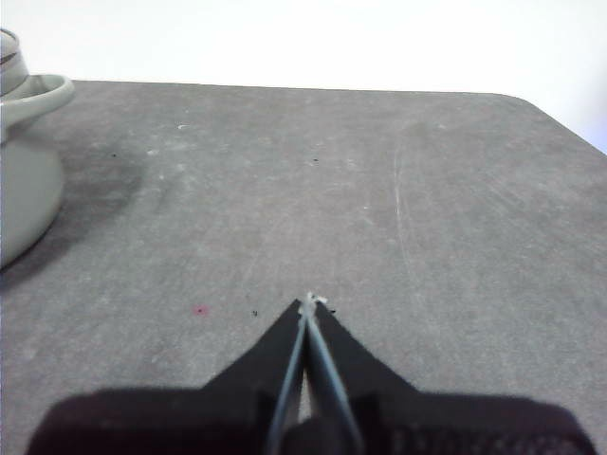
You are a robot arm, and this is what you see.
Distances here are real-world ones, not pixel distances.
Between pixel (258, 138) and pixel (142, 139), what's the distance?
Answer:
About 136 millimetres
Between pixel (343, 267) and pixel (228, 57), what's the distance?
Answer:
About 480 millimetres
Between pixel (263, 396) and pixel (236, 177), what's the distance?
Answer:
About 394 millimetres
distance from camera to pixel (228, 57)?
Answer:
About 673 millimetres
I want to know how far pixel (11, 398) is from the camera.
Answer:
About 226 millimetres
